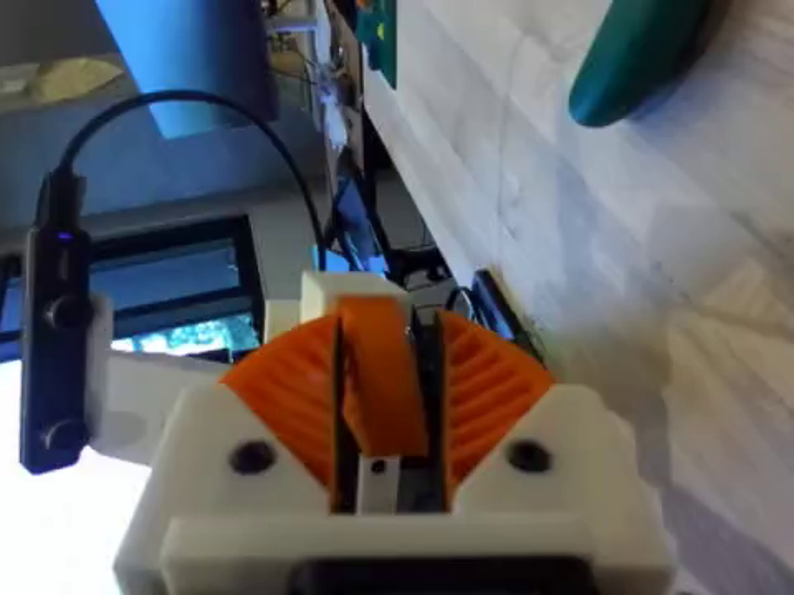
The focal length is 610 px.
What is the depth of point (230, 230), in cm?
387.0
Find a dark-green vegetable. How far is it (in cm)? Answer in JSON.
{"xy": [654, 60], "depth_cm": 23.3}
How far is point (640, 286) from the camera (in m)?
0.302
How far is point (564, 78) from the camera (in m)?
0.332
